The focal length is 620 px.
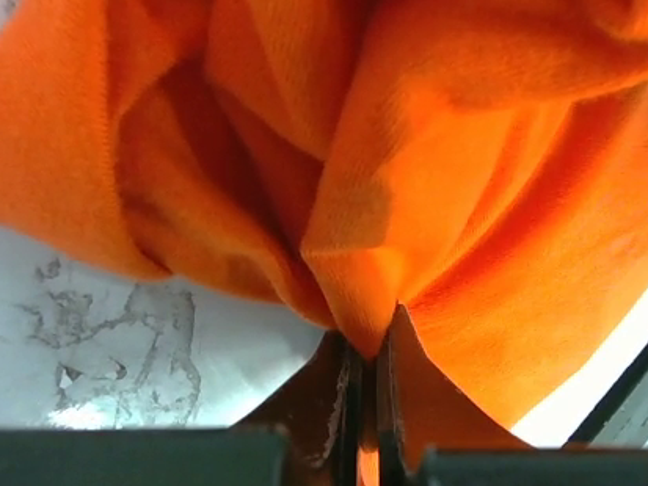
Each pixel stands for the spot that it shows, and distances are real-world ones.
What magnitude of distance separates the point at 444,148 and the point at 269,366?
2.58 inches

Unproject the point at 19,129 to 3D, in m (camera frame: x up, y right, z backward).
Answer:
(0.015, -0.039, -0.081)

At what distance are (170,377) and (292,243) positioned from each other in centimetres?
3.7

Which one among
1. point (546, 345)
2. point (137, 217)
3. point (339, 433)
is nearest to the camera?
point (339, 433)

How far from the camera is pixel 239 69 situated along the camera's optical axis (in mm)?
95

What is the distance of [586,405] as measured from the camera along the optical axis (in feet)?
1.07

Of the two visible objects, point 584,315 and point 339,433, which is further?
point 584,315

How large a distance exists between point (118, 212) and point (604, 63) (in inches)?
2.97

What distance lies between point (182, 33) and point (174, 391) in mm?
70

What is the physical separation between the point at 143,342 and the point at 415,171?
59 millimetres

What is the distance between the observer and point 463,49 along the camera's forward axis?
3.50 inches

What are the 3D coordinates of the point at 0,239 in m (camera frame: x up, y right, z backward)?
(0.001, -0.046, -0.092)

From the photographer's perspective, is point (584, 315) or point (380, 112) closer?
point (380, 112)

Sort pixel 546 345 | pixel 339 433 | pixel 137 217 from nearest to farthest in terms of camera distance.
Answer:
pixel 339 433, pixel 137 217, pixel 546 345

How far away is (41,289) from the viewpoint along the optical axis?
9.9 cm

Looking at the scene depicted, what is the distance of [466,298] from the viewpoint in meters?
0.15

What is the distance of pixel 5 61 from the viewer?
7.9cm

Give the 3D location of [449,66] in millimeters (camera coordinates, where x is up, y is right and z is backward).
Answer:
(26, 19, -91)

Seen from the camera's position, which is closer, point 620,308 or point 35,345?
point 35,345

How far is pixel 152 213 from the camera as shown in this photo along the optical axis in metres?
0.10

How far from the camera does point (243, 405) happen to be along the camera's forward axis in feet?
0.47

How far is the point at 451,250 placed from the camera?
0.14 meters
